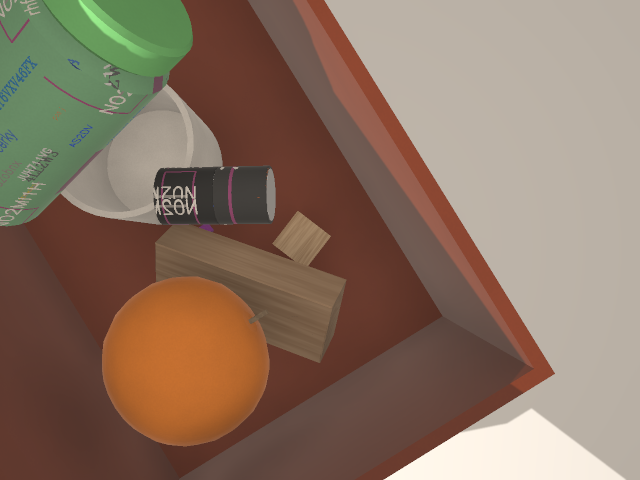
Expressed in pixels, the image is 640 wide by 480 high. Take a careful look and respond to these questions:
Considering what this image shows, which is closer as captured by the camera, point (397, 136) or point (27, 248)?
point (397, 136)

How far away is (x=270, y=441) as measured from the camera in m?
0.34

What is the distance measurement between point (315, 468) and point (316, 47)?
6.77 inches

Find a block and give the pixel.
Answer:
(260, 285)

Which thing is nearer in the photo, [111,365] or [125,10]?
[125,10]

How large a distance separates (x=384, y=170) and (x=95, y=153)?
0.396 ft

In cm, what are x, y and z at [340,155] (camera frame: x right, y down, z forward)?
(1.3, -5.2, 39.1)

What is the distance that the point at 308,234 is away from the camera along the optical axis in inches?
14.43

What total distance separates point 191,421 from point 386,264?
15.9 centimetres

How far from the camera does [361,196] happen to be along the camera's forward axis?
0.39 meters

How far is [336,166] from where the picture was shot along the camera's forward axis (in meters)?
0.39

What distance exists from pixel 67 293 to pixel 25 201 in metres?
0.15

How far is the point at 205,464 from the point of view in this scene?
1.261 ft

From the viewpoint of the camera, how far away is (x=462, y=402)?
23.3cm

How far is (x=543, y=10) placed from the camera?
1.296ft

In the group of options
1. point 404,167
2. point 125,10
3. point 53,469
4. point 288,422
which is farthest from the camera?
point 288,422

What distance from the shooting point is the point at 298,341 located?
1.132 feet

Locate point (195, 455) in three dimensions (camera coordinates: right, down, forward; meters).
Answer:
(-0.076, 0.132, 0.390)
